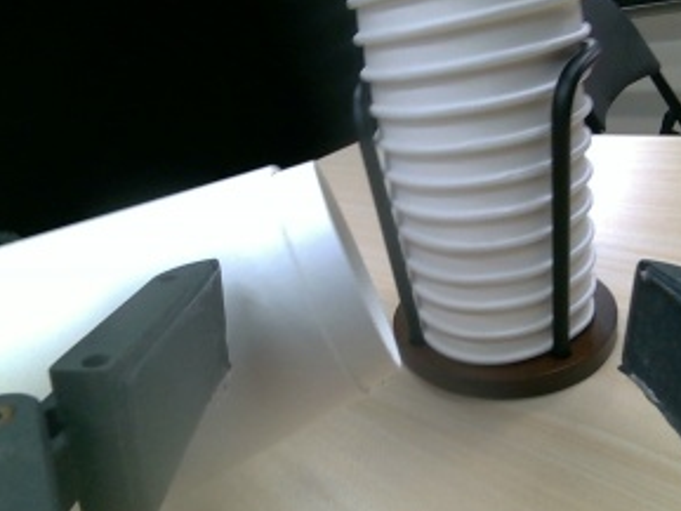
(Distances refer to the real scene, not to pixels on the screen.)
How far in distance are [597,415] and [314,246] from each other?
14.4 cm

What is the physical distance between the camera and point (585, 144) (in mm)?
189

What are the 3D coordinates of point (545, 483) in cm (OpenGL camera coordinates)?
(7.0, -7.8, -16.9)

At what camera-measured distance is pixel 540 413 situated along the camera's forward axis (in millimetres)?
197

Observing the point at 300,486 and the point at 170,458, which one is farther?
the point at 300,486

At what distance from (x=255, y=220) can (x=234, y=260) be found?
1.0 centimetres

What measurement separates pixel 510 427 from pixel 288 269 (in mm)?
129

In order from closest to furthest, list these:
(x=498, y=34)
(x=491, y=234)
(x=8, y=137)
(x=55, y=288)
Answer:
(x=55, y=288), (x=498, y=34), (x=491, y=234), (x=8, y=137)

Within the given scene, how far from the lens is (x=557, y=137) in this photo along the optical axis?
0.544 feet

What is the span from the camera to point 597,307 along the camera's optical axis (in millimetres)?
229

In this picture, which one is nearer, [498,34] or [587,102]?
[498,34]

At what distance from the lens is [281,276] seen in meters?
0.113

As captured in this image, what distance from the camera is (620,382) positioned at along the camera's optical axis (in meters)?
0.200

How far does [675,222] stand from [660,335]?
27.2 centimetres

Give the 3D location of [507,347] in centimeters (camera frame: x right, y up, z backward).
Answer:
(6.9, -3.8, -20.6)

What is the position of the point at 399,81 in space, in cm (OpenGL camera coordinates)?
(2.1, 6.0, -17.6)

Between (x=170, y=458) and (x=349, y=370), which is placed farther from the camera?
(x=349, y=370)

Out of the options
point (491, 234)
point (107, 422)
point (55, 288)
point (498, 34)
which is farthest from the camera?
point (491, 234)

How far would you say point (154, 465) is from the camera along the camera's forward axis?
74 mm

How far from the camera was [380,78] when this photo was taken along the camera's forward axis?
0.184 meters

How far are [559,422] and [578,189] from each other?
9.0cm

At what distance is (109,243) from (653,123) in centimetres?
169.5

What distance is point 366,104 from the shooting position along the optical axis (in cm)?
20.1
